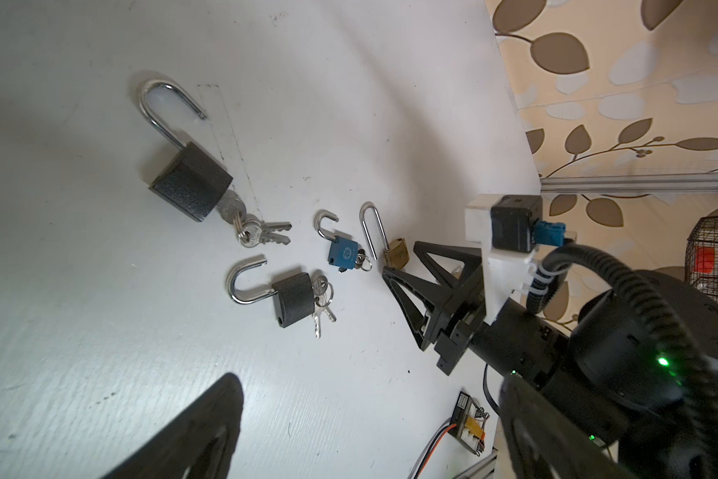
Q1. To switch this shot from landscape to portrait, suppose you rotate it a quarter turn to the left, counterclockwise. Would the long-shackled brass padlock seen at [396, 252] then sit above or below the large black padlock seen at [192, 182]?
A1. Above.

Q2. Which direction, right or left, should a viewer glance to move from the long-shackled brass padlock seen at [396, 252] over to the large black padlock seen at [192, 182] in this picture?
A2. Left.

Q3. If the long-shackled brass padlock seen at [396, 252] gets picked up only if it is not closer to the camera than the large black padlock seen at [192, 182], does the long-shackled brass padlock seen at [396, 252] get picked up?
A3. Yes.

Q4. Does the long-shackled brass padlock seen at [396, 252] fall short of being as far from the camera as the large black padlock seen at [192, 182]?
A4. No.

